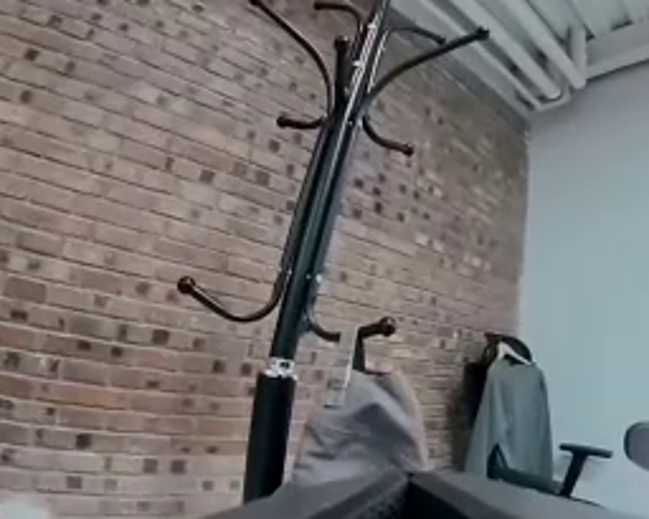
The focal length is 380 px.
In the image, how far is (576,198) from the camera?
176.6 centimetres

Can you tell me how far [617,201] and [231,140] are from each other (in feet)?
5.840

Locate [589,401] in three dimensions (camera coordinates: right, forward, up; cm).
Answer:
(121.2, 142.0, -65.8)

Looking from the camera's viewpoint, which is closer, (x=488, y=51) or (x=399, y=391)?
(x=399, y=391)

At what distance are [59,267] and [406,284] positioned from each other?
1.158 metres

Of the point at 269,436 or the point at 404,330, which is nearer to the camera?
the point at 269,436

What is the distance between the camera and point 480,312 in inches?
67.98

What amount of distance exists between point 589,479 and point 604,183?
1.510 metres

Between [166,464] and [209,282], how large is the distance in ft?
1.730

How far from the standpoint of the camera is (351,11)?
2.240ft

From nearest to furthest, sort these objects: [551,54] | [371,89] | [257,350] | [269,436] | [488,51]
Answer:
[269,436] → [371,89] → [257,350] → [551,54] → [488,51]

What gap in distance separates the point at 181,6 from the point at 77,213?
2.343ft

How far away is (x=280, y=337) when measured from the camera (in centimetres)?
47.5

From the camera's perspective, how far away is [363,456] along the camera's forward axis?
1.161 ft

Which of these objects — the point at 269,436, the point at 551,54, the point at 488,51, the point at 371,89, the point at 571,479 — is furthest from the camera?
the point at 488,51

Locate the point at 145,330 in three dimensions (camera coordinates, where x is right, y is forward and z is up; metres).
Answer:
(-0.483, 1.004, -0.182)

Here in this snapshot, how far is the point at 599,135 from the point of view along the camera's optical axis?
172.4 cm

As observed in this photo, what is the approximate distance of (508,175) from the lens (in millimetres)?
1966

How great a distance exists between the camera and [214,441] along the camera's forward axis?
1053mm

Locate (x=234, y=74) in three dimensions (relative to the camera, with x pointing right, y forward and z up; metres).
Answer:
(-0.301, 1.197, 0.591)

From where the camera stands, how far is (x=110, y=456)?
90.9cm

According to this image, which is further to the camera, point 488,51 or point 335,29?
point 488,51

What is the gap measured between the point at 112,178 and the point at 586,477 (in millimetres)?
2146
